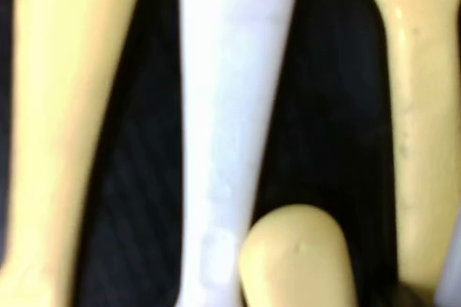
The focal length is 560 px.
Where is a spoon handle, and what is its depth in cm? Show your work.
Pixel: (431, 157)
Endpoints: (423, 20), (437, 281)
Span in the image = sqrt((437 - 423)^2 + (281 - 20)^2) = 261 px
True span: about 5.2 cm
Depth = focal length * true span / span in the image = 560 * 5.2 / 261 = 11.2 cm
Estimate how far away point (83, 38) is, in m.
0.104
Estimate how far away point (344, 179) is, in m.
0.114
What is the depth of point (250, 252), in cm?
11.2
